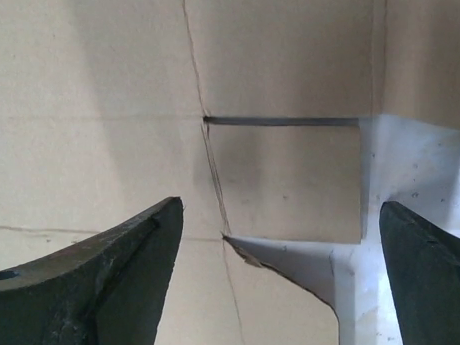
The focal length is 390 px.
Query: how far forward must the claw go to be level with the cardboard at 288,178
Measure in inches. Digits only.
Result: 0.5
